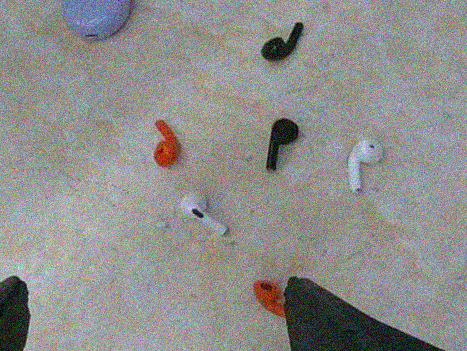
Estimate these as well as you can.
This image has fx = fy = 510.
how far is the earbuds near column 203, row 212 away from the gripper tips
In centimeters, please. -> 15.2 centimetres
